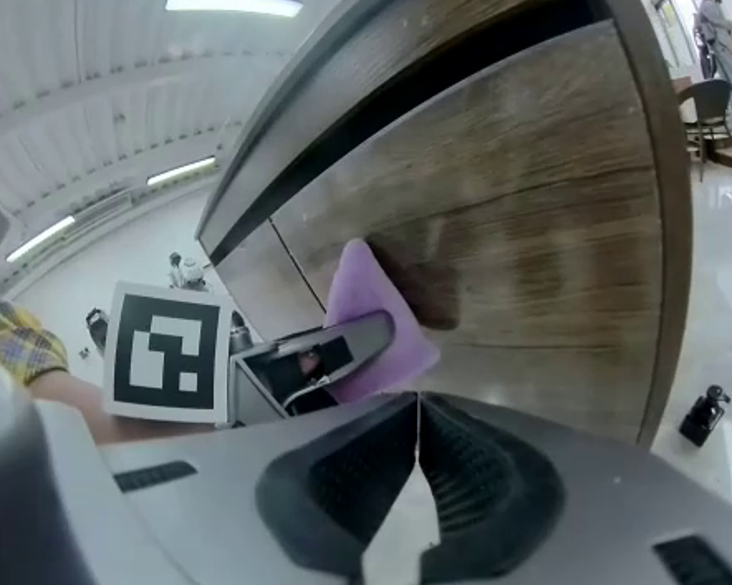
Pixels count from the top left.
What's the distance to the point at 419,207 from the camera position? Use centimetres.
~18.1 centimetres

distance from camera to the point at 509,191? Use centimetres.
~13.2 centimetres

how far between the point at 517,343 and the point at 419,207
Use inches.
~5.7 inches

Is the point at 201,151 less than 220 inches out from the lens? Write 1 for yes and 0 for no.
1

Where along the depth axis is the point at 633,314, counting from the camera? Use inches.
~4.5 inches

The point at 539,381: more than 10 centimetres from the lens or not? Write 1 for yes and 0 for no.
1

